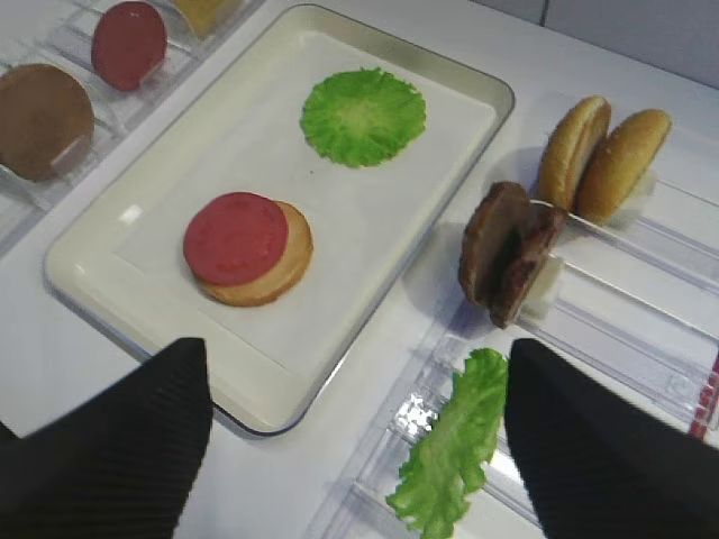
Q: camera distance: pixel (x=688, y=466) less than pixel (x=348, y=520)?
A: Yes
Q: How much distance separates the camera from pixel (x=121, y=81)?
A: 51.4 centimeters
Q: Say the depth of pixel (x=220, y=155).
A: 50.5 centimeters
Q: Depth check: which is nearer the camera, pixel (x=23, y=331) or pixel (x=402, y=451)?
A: Pixel (x=402, y=451)
